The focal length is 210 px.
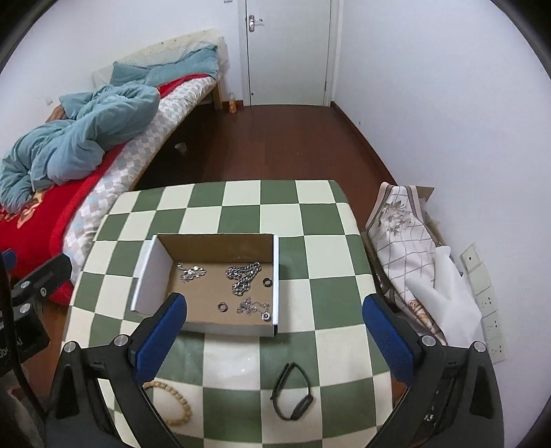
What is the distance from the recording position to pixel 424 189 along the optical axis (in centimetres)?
65.2

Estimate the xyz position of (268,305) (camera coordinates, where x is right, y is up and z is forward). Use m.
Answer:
(-0.008, -0.101, 0.290)

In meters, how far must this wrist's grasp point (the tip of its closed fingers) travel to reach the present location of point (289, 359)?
0.172

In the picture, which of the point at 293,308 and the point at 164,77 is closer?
the point at 293,308

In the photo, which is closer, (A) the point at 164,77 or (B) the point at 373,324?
(B) the point at 373,324

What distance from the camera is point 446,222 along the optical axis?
662mm

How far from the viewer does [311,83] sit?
1.782 meters

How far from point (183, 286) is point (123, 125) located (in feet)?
1.847

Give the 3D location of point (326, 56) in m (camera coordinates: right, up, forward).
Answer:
(0.523, 1.762, 1.511)

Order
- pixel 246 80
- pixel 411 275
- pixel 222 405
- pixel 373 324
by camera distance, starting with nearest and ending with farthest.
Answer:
1. pixel 373 324
2. pixel 222 405
3. pixel 411 275
4. pixel 246 80

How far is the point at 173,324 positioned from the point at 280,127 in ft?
5.879

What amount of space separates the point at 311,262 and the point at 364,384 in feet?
0.675

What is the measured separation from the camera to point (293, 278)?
1.038 ft

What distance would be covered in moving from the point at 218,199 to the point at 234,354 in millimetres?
297

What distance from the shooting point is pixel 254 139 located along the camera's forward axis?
1.476 metres

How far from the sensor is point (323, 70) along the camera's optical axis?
1.644 m

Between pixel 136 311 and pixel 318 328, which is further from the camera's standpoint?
pixel 318 328

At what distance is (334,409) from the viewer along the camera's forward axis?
0.195m

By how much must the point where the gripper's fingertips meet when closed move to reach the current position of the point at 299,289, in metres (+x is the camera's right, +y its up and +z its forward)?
(0.036, -0.046, 0.176)

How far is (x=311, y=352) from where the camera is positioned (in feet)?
0.814

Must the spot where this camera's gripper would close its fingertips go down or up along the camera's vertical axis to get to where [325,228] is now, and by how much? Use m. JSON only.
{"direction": "up", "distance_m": 0.047}

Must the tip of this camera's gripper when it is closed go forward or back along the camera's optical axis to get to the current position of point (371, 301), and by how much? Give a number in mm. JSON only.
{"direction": "back", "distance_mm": 32}

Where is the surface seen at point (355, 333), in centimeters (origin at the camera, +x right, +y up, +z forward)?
(11.5, -13.9, 26.1)

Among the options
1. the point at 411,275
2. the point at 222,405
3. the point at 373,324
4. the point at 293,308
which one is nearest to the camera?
the point at 373,324

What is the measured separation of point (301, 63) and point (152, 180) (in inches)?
69.41

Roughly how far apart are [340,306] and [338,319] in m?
0.021

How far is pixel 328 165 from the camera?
50.00 inches
